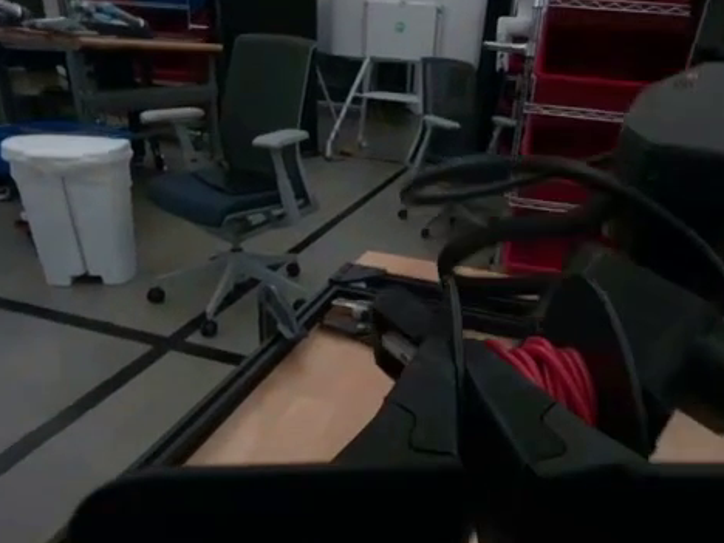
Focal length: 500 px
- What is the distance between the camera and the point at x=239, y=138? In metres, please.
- I'd estimate 2.078m.
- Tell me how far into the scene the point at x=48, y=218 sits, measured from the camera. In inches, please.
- Somewhere near 88.1in.
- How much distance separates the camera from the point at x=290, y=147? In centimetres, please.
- It's about 190.5cm away.
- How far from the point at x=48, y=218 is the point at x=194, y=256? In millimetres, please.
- It comes to 648mm.
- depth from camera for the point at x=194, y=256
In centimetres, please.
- Close to 268.2cm.
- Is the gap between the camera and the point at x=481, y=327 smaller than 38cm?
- No
